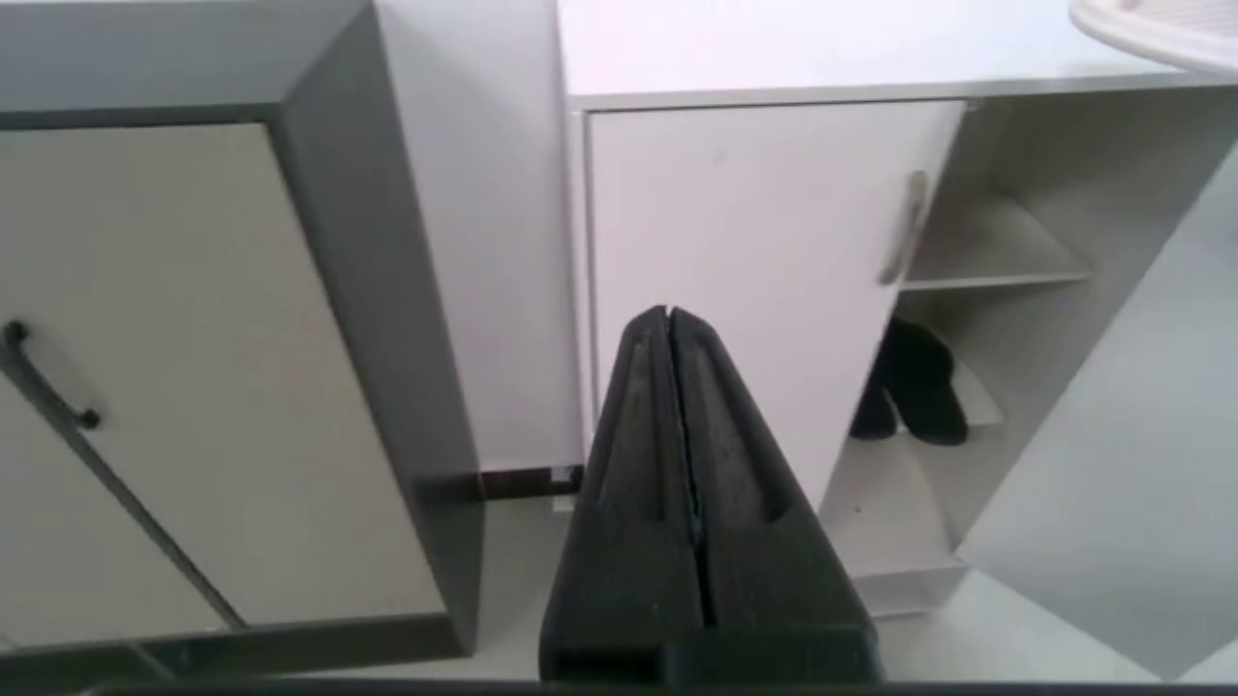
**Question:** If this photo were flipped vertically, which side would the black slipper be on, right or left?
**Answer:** right

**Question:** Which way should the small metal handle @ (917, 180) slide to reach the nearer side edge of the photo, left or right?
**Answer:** right

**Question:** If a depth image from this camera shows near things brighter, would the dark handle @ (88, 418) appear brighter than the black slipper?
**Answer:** yes

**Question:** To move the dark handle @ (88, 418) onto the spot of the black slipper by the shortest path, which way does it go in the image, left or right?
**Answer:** right

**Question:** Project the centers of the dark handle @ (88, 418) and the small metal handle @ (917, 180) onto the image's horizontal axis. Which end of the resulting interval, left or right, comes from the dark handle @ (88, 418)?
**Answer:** left

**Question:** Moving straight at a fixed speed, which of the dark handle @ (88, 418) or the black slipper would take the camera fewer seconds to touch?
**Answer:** the dark handle

